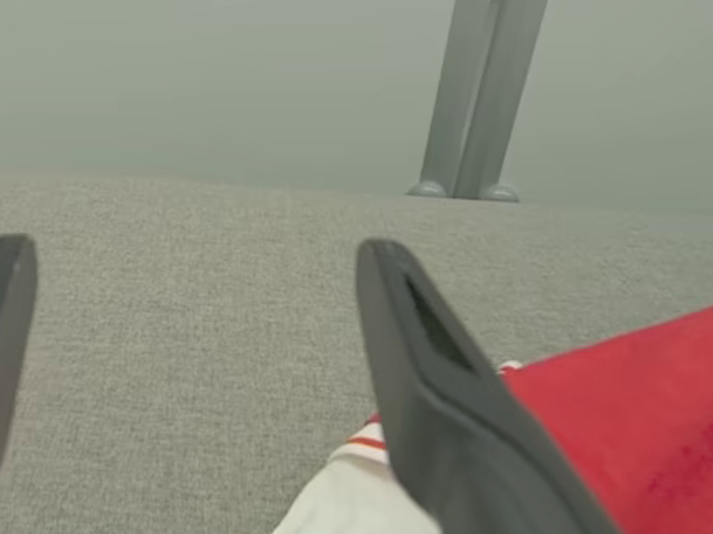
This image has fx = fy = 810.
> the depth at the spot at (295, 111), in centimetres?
75.8 cm
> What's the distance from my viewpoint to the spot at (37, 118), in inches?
28.3 in
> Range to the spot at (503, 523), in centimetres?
7.3 cm
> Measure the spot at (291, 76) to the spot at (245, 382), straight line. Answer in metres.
0.482 m
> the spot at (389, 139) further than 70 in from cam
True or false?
False
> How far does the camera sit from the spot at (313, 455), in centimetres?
28.5 cm
